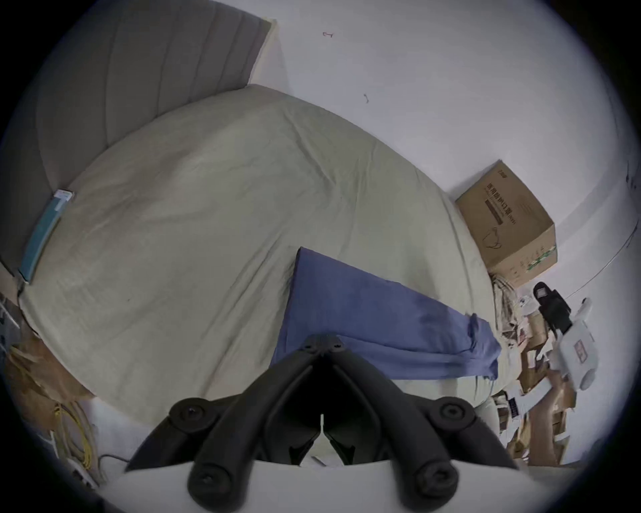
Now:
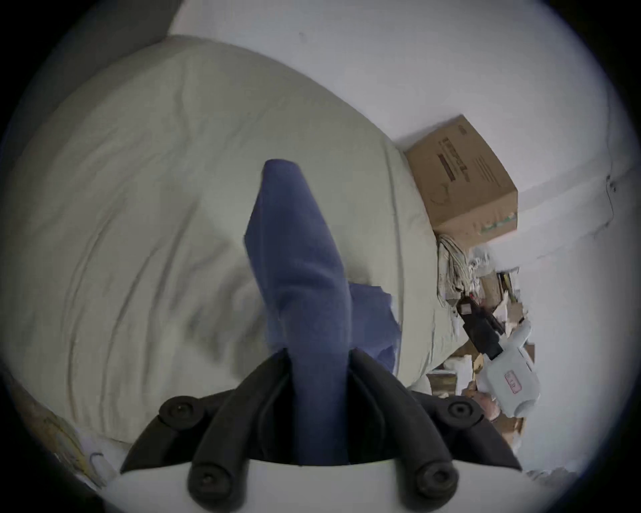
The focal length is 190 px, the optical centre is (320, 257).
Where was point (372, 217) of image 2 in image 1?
[450, 260]
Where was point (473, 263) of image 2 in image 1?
[522, 300]
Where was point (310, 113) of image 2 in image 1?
[392, 172]
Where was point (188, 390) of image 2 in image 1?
hidden
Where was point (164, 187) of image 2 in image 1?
[327, 221]
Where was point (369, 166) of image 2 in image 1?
[438, 218]
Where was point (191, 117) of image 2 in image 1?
[322, 166]
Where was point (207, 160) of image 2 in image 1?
[349, 206]
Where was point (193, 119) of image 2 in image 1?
[324, 168]
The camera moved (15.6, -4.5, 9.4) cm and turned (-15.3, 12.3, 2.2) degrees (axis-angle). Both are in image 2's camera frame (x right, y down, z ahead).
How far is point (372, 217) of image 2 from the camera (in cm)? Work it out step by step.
In image 1: (450, 260)
Lens distortion: too large to triangulate
Estimated depth: about 47.7 cm
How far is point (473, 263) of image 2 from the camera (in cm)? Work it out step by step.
In image 1: (522, 300)
Lens distortion: too large to triangulate
Estimated depth: about 91.6 cm
